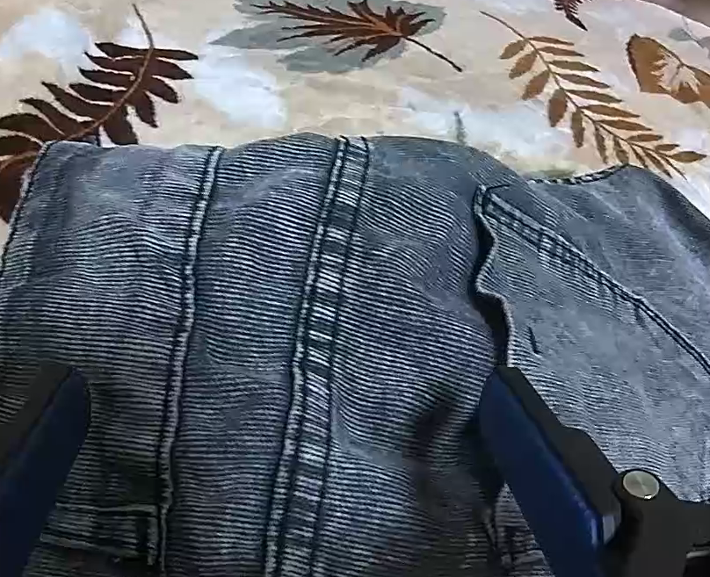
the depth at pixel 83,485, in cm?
10.5
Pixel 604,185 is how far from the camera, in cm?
24.6
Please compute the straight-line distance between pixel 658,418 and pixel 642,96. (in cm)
29.8
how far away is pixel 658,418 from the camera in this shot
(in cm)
16.6
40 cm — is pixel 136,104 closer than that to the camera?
yes
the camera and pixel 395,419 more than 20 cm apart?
no
